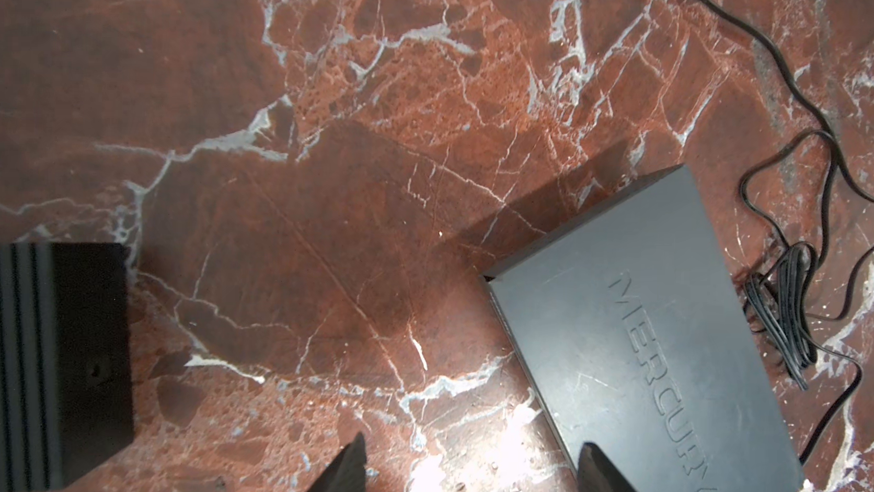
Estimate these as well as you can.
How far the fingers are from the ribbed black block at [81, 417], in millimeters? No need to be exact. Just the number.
117
